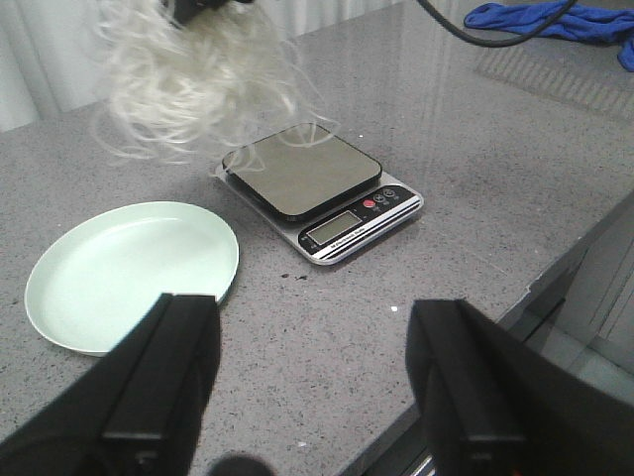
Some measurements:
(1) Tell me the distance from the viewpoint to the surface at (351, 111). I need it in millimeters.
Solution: 698 mm
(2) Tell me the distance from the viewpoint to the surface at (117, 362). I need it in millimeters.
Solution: 85 mm
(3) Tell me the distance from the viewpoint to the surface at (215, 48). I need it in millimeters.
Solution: 356 mm
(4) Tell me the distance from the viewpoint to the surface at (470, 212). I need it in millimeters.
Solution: 517 mm
